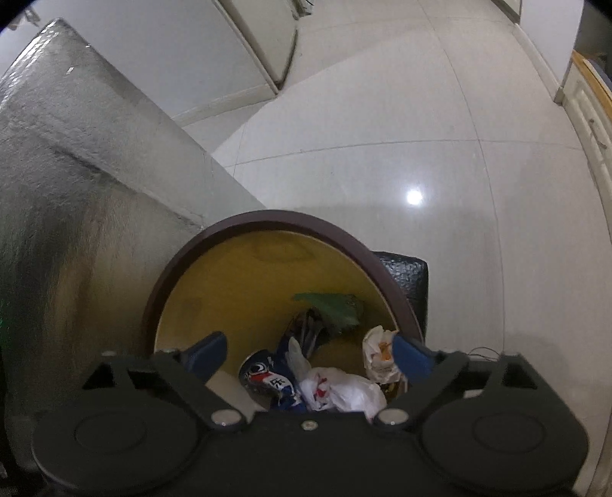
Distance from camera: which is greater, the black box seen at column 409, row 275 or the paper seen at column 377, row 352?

the black box

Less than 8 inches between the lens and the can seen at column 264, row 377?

no

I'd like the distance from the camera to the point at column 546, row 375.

around 19.2 inches

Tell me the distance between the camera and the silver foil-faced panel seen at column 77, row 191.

around 9.2 inches

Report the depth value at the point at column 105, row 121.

around 10.2 inches

